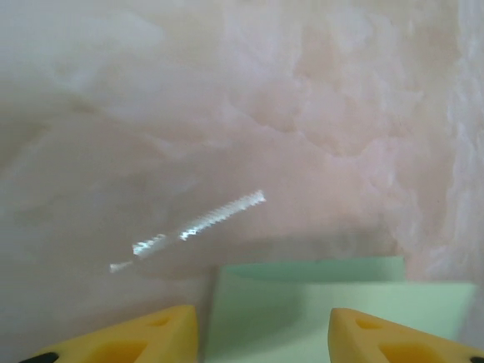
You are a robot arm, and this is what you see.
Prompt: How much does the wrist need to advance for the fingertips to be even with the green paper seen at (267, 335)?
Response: 10 millimeters

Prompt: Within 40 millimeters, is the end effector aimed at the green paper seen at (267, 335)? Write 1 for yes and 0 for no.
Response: 1

